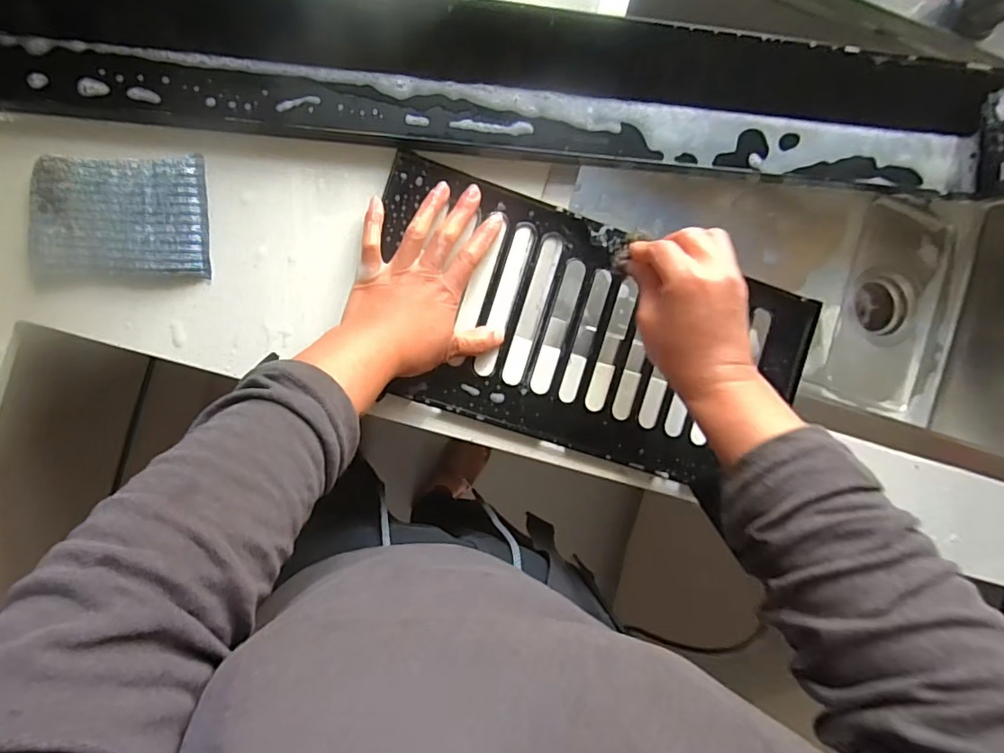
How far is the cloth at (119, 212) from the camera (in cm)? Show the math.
Edges: (27, 219), (208, 219)
True size ≈ 13.5 cm
Size in pixels = 208 − 27 = 181 px
Focal length ≈ 540 px
Distance from the camera = focal length × true size / size in pixels = 540 × 13.5 / 181 = 40.3 cm
